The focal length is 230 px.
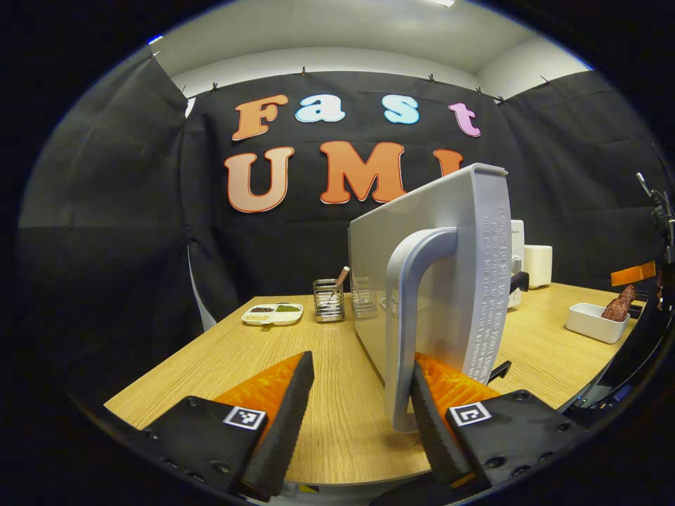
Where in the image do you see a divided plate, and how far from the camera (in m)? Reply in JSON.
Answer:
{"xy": [273, 313], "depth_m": 0.576}

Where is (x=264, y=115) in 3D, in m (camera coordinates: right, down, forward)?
(-0.363, -0.753, 0.856)

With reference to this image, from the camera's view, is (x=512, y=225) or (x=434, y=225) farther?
(x=512, y=225)

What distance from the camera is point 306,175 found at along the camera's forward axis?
0.864 m

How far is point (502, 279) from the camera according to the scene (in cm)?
9.7

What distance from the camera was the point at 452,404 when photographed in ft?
0.228

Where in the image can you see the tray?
(595, 322)

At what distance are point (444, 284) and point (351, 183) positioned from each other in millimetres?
828

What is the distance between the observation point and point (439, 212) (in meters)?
0.125

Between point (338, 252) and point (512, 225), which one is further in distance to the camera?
point (338, 252)

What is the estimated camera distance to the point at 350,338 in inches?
17.00

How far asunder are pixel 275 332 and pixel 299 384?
1.295 feet

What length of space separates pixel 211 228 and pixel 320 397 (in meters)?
0.950

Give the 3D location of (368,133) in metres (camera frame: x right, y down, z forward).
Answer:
(0.129, -0.601, 0.864)

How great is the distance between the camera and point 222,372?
273 mm

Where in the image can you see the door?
[422, 267]

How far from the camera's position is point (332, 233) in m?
0.907

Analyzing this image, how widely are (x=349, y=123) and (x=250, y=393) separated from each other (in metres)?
1.084

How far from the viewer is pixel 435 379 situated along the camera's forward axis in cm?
9.5
